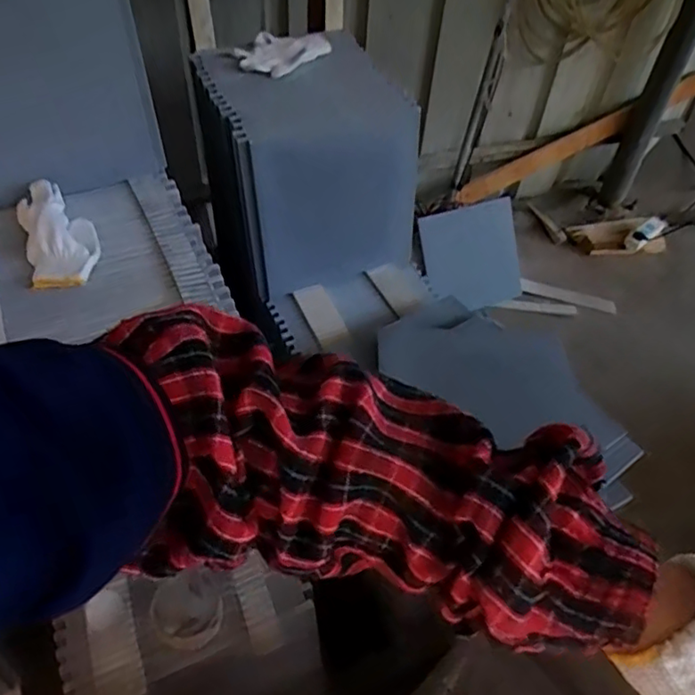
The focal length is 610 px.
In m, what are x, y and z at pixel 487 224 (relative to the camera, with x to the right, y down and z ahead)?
(0.391, -0.344, 1.687)

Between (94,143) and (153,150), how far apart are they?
0.242ft

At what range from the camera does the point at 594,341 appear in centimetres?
184.6

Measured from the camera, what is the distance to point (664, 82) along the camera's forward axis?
180.4 centimetres

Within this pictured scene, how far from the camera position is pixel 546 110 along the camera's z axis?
1.82m

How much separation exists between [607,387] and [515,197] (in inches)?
26.99

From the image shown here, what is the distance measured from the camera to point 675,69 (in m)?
1.77

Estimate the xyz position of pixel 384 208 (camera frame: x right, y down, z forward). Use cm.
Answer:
(6.6, -24.9, 108.1)

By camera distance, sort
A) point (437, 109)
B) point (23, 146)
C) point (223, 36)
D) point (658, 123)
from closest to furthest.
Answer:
1. point (23, 146)
2. point (223, 36)
3. point (437, 109)
4. point (658, 123)

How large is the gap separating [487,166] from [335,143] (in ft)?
3.20

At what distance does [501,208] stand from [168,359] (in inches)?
61.75

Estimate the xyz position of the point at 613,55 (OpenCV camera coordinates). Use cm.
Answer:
(76.4, -83.8, 174.0)

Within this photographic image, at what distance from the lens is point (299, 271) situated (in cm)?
111.1

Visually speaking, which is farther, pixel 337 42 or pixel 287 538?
pixel 337 42

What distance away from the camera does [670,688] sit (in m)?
0.20

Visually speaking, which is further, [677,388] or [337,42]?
[677,388]

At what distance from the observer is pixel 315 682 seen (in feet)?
3.13

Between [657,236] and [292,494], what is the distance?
6.590ft

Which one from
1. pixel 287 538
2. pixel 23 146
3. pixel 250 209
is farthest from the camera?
pixel 250 209

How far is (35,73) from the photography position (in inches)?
21.21

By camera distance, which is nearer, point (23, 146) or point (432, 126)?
point (23, 146)

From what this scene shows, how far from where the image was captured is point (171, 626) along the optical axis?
28.35 inches

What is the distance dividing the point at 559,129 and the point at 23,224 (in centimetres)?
165.2
